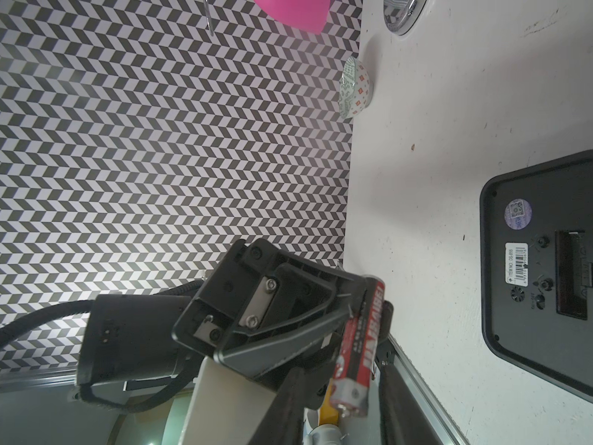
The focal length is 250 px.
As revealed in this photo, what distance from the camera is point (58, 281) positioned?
63.0 cm

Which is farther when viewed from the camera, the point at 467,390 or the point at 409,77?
the point at 409,77

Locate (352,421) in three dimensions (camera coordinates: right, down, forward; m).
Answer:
(0.014, 0.047, 0.060)

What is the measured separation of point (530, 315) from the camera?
175 mm

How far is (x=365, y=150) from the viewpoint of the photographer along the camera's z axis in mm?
525

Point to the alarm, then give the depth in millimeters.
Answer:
(557, 338), 157 millimeters

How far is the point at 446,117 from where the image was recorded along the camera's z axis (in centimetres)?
29.5

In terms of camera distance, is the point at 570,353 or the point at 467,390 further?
the point at 467,390

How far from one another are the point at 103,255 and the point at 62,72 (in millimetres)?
359

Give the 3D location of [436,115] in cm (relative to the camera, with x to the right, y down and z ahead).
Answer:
(18.4, -13.0, 31.1)

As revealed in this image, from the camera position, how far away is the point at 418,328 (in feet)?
1.140

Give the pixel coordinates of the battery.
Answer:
[360, 334]

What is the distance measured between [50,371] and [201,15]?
86.9cm

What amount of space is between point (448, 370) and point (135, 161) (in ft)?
2.292

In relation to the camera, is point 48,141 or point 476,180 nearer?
point 476,180

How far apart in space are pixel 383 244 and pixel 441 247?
0.152 m

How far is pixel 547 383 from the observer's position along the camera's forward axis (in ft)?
0.596

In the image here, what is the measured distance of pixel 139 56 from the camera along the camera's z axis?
0.556m

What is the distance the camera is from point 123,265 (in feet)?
2.134
